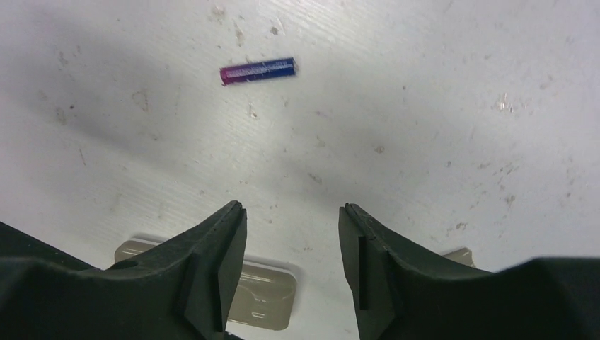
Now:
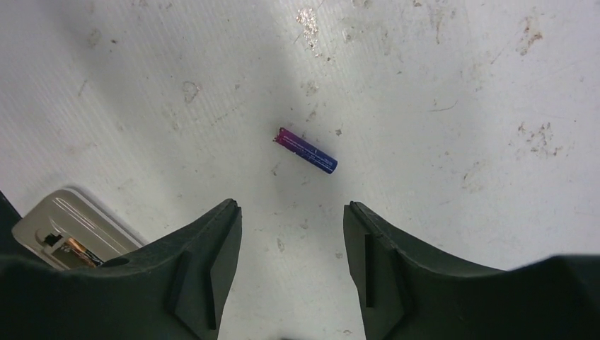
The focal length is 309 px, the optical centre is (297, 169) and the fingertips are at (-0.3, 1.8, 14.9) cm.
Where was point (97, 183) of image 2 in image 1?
[144, 222]
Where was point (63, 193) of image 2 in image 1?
[126, 244]
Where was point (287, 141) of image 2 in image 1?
[234, 75]
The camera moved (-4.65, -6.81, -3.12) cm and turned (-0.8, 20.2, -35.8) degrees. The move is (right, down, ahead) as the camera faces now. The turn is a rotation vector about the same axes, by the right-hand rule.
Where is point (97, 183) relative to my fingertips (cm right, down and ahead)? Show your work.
Match in image 1: (144, 222)
Lens distortion: small
Without the rotation = (144, 222) rotated by (0.8, -20.2, 35.8) degrees = (-23, 63)
Disparity in x = -23 - 97 = -120 px
Pixels from centre = -23 - 297 = -320 px
Depth = (focal length * move right - pixels from centre * move ahead) / disparity = (309 * (-4.65) - (-320) * (-3.12)) / (-120) = (-1436.85 - 998.4) / (-120) = -2435.25 / (-120) = 20.3 cm
Right of the camera ~ -13.3 cm
Down from the camera ~ 0.9 cm
Offset = (right, down, depth) - fingertips = (-13.3, 0.9, 20.3) - (-0.3, 1.8, 14.9) = (-13.0, -0.9, 5.4) cm
Between the fingers? no
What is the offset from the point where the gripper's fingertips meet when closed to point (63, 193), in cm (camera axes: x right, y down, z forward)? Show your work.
Match in image 1: (126, 244)
Lens distortion: small
Without the rotation = (126, 244) rotated by (0.8, -20.2, 35.8) degrees = (-70, 70)
Disparity in x = -70 - 63 = -133 px
Pixels from centre = -70 - 297 = -367 px
Depth = (focal length * move right - pixels from centre * move ahead) / disparity = (309 * (-4.65) - (-367) * (-3.12)) / (-133) = (-1436.85 - 1145.04) / (-133) = -2581.89 / (-133) = 19.4 cm
Right of the camera ~ -15.0 cm
Down from the camera ~ 1.6 cm
Offset = (right, down, depth) - fingertips = (-15.0, 1.6, 19.4) - (-0.3, 1.8, 14.9) = (-14.7, -0.2, 4.5) cm
Between the fingers? no
